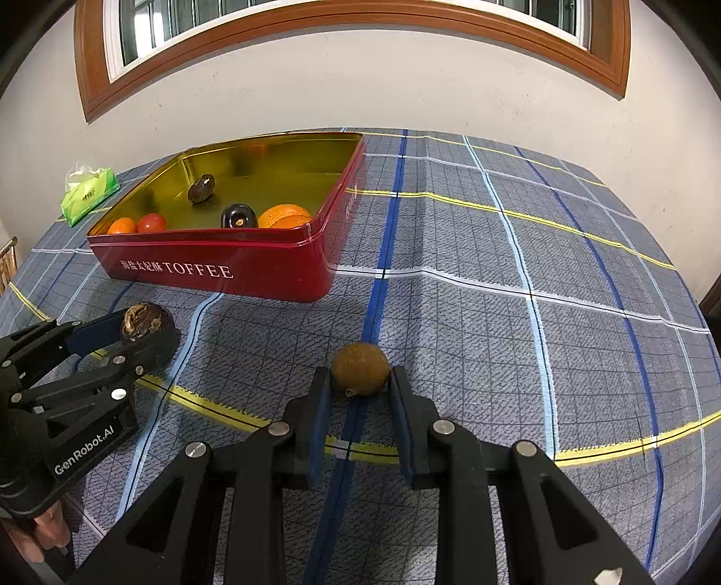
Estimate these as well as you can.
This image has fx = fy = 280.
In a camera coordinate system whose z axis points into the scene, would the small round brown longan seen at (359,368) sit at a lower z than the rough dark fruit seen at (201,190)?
yes
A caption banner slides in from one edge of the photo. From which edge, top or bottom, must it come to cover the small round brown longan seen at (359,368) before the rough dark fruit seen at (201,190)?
bottom
